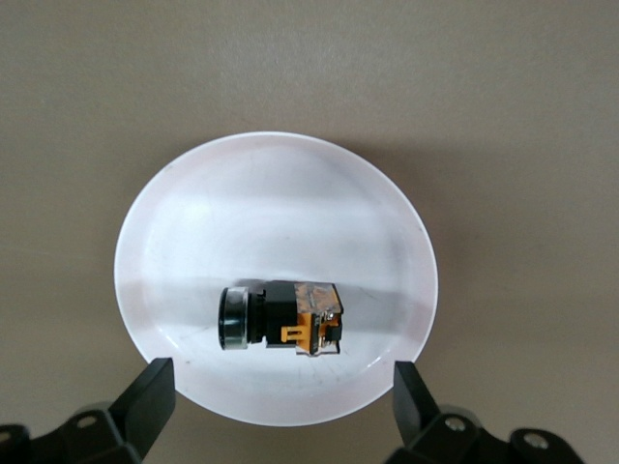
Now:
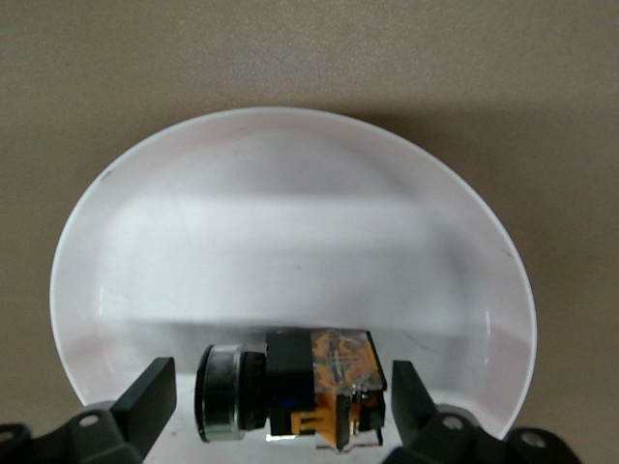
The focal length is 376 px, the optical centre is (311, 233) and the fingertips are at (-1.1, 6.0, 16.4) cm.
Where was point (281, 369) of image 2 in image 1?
[275, 300]
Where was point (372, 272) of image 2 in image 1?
[338, 244]
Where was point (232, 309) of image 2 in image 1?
[240, 266]
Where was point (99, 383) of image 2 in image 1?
[138, 311]
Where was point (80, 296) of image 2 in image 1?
[134, 252]
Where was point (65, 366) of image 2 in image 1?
[117, 298]
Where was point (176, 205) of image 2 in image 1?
[207, 192]
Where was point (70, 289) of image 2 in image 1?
[129, 246]
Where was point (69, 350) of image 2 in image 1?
[122, 288]
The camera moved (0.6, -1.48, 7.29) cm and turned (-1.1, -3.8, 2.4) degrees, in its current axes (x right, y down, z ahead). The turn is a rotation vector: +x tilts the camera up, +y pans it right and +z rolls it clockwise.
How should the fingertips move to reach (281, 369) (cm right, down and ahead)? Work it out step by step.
Same point in image 1: (275, 300)
Lens distortion: small
Corrected for the turn = (275, 300) rotated by (1.1, 3.8, -2.4) degrees = (303, 293)
Shift in y = 293 - 369 = -76 px
Pixels from centre = 293 - 233 = 60 px
Depth = (focal length × move down - pixels from centre × move ahead) / shift = (376 × (-1.48) - 60 × 7.29) / (-76) = (-556.48 - 437.4) / (-76) = -993.88 / (-76) = 13.1 cm
Right of the camera = (x - centre x) × depth / focal length = (281 - 311) × 13.1 / 376 = -1.0 cm
Down from the camera = (y - centre y) × depth / focal length = (369 - 233) × 13.1 / 376 = 4.7 cm
Offset = (right, down, depth) - fingertips = (-1.0, 4.7, 13.1) - (-1.1, 6.0, 16.4) = (0.1, -1.3, -3.3) cm
Between the fingers? maybe
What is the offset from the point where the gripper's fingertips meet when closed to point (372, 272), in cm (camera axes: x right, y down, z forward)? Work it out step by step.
Same point in image 1: (338, 244)
Lens distortion: small
Corrected for the turn = (338, 244) rotated by (1.1, 3.8, -2.4) degrees = (363, 235)
Shift in y = 235 - 272 = -37 px
Pixels from centre = 235 - 233 = 2 px
Depth = (focal length × move down - pixels from centre × move ahead) / shift = (376 × (-1.48) - 2 × 7.29) / (-37) = (-556.48 - 14.58) / (-37) = -571.06 / (-37) = 15.4 cm
Right of the camera = (x - centre x) × depth / focal length = (372 - 311) × 15.4 / 376 = 2.5 cm
Down from the camera = (y - centre y) × depth / focal length = (272 - 233) × 15.4 / 376 = 1.6 cm
Offset = (right, down, depth) - fingertips = (2.5, 1.6, 15.4) - (-1.1, 6.0, 16.4) = (3.6, -4.4, -1.0) cm
Between the fingers? no
